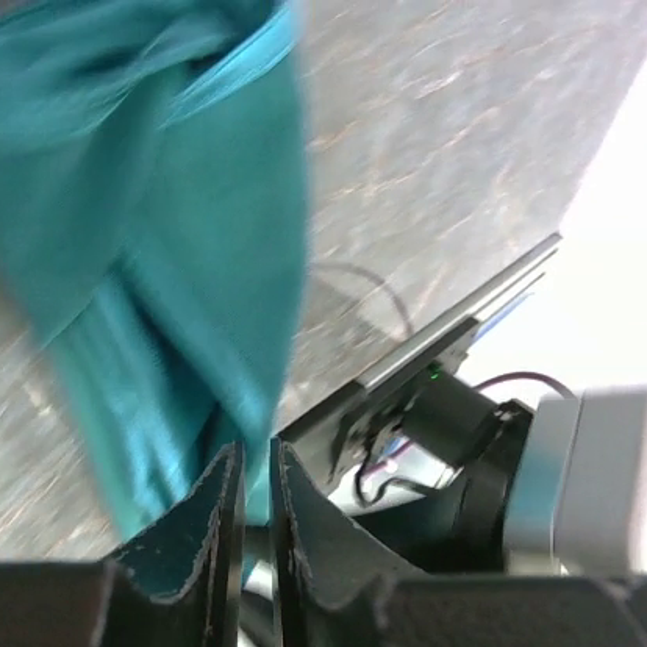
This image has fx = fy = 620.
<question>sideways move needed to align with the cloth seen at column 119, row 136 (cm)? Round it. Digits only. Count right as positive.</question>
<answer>-3</answer>
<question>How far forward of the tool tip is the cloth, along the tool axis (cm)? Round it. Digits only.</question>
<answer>5</answer>
